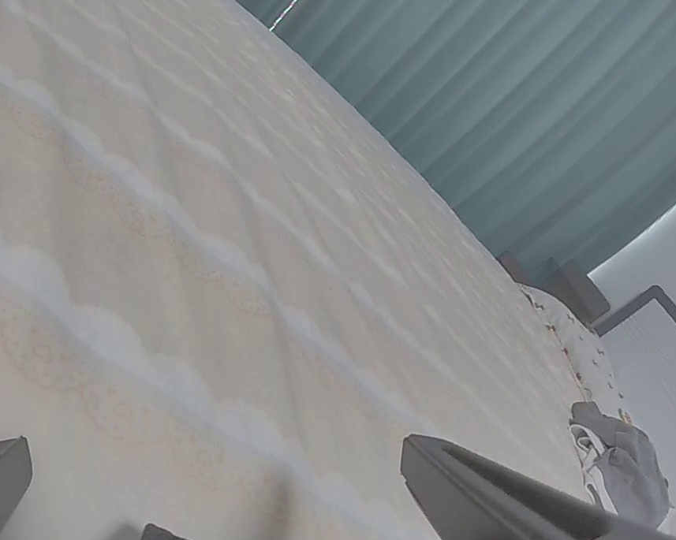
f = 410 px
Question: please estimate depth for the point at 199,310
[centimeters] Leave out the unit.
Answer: 15.1

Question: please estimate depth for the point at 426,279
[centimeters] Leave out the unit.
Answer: 46.1

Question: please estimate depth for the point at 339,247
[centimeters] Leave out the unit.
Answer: 30.9

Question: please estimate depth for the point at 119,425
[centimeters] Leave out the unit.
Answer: 9.8

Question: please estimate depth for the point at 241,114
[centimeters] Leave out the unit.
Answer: 33.2

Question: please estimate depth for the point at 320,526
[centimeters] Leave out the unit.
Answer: 13.7

